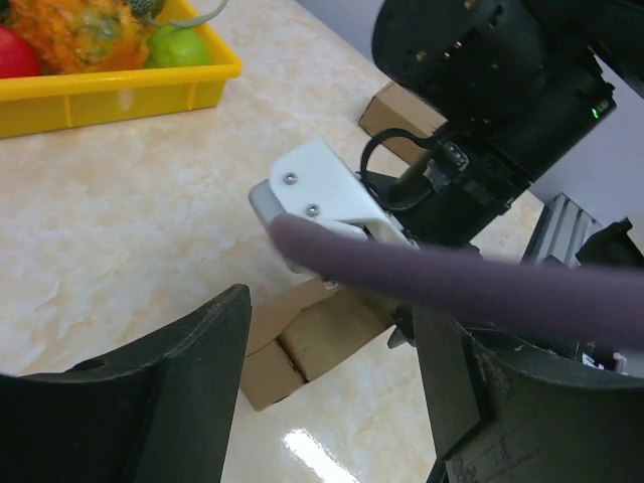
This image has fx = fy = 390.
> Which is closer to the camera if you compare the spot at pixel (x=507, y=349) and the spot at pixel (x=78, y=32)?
the spot at pixel (x=507, y=349)
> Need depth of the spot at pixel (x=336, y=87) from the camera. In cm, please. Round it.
63 centimeters
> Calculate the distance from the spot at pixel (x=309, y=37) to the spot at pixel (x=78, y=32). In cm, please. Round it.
44 centimeters
